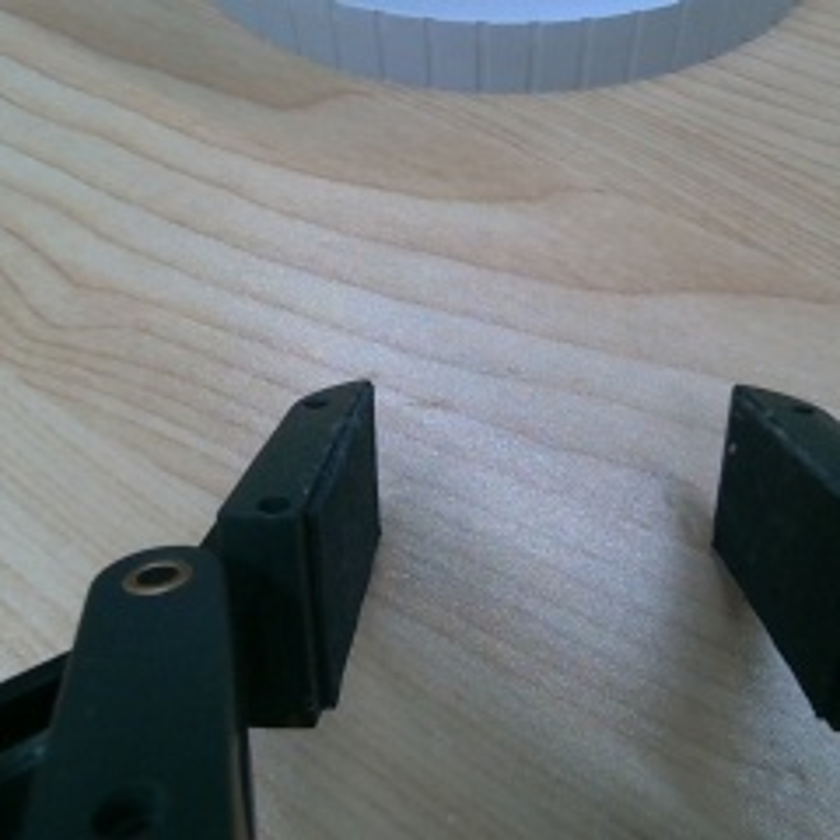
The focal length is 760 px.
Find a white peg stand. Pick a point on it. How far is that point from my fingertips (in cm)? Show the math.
Where the fingertips would meet: pixel (549, 464), depth: about 11.2 cm
White peg stand: pixel (456, 43), depth: about 14.8 cm
Ahead = object depth - fingertip depth = 14.8 - 11.2 = 3.6 cm
Right of the fingertips: about -1.5 cm
Down from the fingertips: about -8.0 cm
Distance = sqrt(ahead^2 + right^2 + down^2) = sqrt(3.6^2 + (-1.5)^2 + (-8.0)^2) = 8.9 cm
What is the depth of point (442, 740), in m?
0.10
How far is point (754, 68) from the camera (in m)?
0.16
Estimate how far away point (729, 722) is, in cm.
9.6
